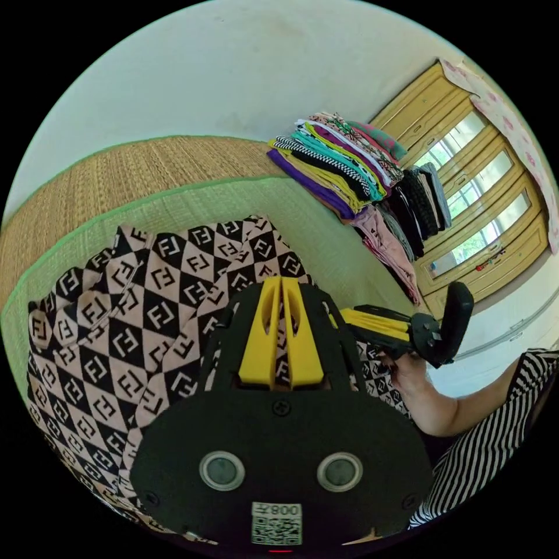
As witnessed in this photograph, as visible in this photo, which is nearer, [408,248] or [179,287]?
[179,287]

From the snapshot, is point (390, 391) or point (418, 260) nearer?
point (390, 391)

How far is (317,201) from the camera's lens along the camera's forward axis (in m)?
0.512

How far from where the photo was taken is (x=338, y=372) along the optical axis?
6.3 cm

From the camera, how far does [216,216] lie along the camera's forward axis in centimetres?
28.0

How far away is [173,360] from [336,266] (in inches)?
15.09

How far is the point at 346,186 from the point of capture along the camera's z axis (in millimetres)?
449

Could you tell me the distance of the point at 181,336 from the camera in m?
0.165

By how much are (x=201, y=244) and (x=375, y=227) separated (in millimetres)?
673

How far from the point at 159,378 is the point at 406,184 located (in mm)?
1314

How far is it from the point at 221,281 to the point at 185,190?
0.219 meters

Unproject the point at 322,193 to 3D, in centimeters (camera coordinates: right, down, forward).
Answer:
(14.1, -30.4, 49.3)

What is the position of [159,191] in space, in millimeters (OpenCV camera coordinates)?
(-234, -179, 234)

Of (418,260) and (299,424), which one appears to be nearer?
(299,424)

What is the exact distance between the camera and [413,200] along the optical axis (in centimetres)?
74.6

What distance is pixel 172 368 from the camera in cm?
14.5

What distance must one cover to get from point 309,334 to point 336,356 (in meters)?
0.017

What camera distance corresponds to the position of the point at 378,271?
52.7 centimetres

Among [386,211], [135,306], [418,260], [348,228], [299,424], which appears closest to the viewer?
[299,424]

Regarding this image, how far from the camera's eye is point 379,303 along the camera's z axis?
0.438 metres

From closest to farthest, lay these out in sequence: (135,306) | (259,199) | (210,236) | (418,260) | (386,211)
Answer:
1. (135,306)
2. (210,236)
3. (259,199)
4. (386,211)
5. (418,260)

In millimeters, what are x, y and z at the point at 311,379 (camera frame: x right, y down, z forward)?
(13, 40, 62)

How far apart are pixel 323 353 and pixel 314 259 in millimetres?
315
